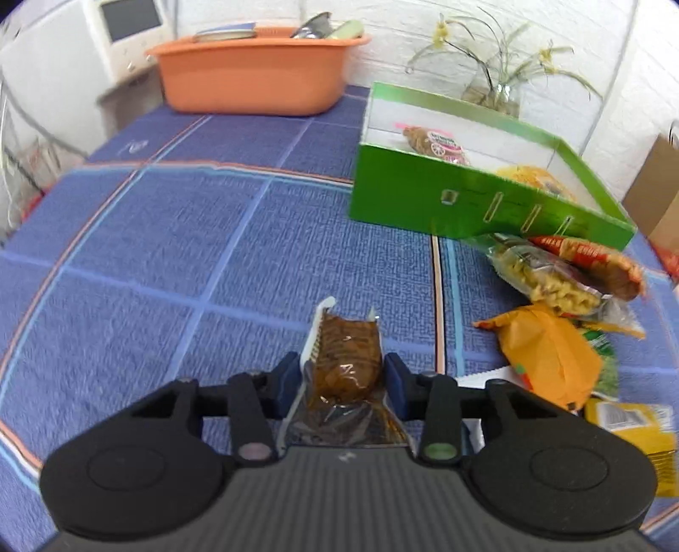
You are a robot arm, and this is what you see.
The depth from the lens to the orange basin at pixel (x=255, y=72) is 0.324 m.
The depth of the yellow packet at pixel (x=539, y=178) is 0.277 m.
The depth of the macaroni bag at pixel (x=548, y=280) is 0.172 m.
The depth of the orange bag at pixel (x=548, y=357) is 0.146 m.
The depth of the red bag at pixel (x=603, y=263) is 0.157 m.
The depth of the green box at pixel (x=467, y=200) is 0.224 m.
